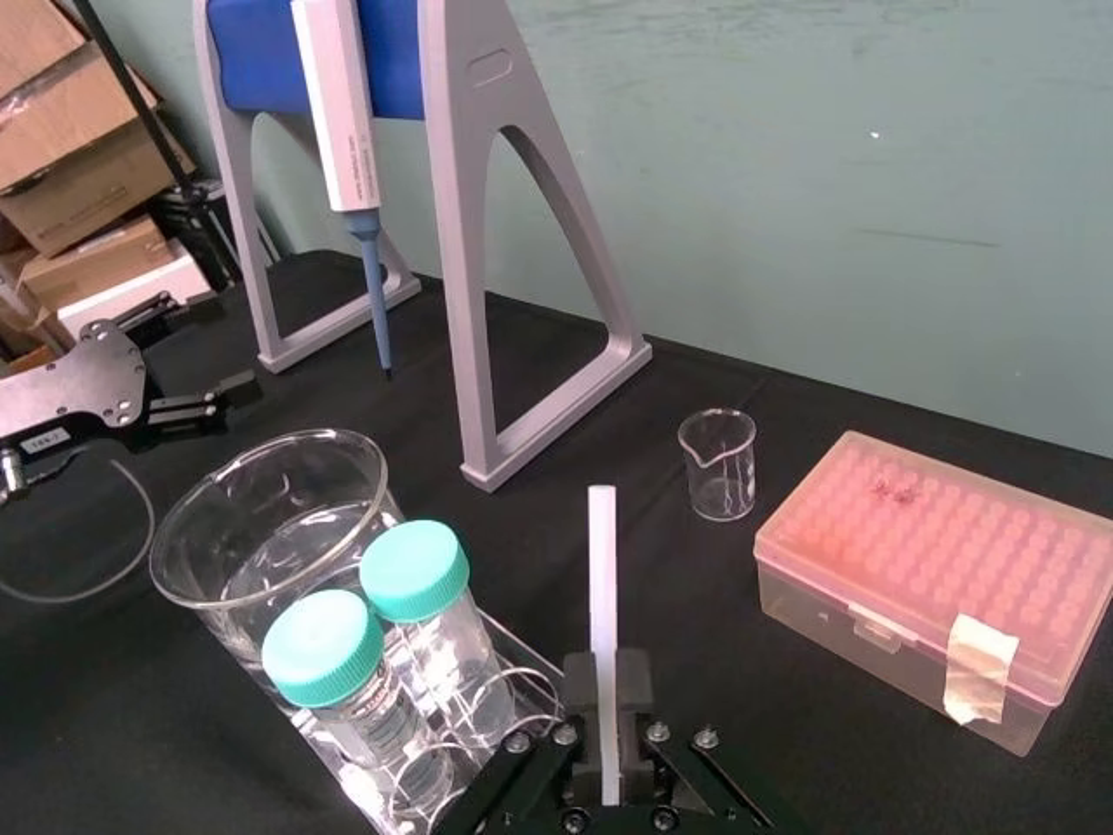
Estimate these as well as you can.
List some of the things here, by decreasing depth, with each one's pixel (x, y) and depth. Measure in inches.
cardboard box: [183, 279], 59.9 in
cardboard box: [136, 247], 58.7 in
cardboard box: [86, 192], 58.4 in
cardboard box: [79, 101], 55.0 in
small glass beaker: [717, 444], 14.5 in
gray pipette stand: [480, 80], 12.8 in
small glass beaker: [291, 517], 12.2 in
pink pipette tip box: [875, 557], 10.6 in
glass bottle with teal cap: [414, 574], 8.5 in
glass bottle with teal cap: [324, 654], 7.8 in

